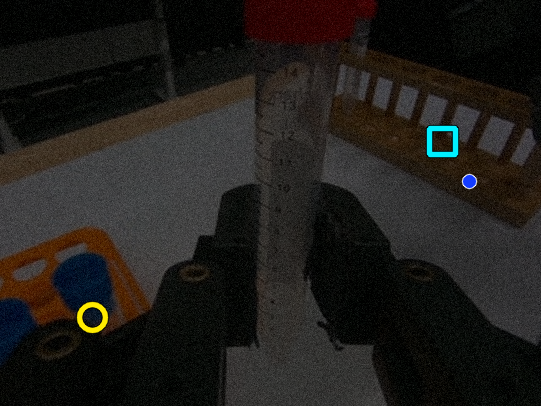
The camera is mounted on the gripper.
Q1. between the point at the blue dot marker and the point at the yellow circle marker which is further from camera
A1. point at the blue dot marker

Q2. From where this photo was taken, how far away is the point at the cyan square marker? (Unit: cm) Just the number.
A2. 37.5

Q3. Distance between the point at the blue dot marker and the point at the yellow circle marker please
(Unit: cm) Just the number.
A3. 31.7

